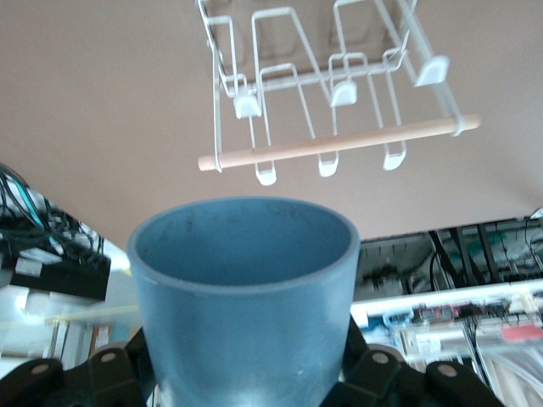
Prompt: Where in the image can you see the cup holder? Answer "skip" if you can't see it.
Response: x=344, y=95

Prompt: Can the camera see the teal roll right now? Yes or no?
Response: no

